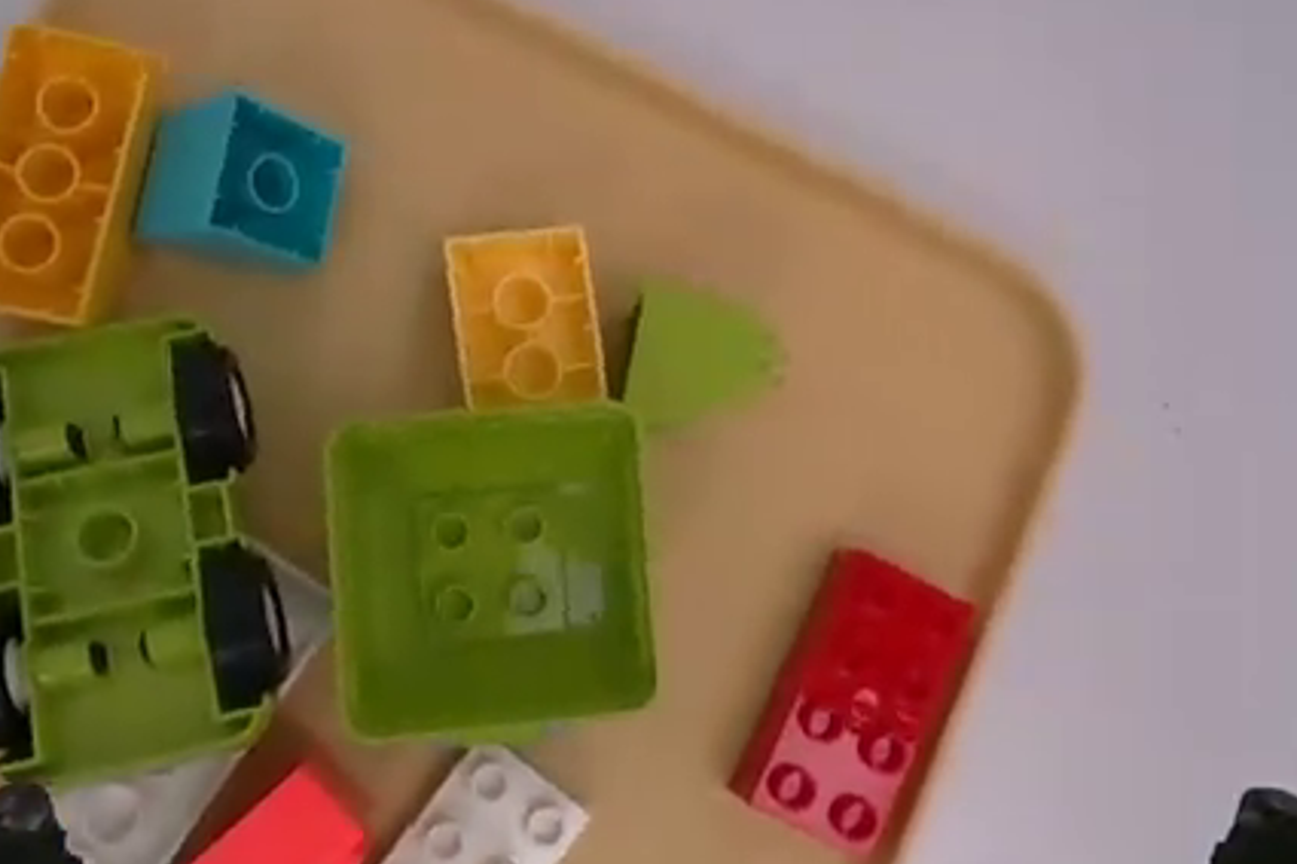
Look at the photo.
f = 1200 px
Is this statement false or true: the orange block seen at (50,172) is not to the left of the red block seen at (852,703)?
Answer: false
Would cropping away the right half of this picture keep the red block seen at (852,703) in view?
Answer: no
If a robot that mixes up left and right were told to grab the one on the left in this view, which of the orange block seen at (50,172) or the smaller yellow-orange block seen at (529,322) would it grab?
Answer: the smaller yellow-orange block
